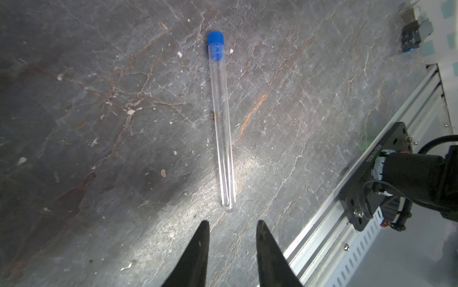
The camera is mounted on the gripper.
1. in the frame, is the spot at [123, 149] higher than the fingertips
yes
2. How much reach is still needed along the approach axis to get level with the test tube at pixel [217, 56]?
around 105 millimeters
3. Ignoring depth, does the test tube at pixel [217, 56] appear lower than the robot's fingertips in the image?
no
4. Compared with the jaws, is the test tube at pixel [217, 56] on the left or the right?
left
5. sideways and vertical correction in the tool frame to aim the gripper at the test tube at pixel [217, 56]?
13 millimeters left, 85 millimeters up
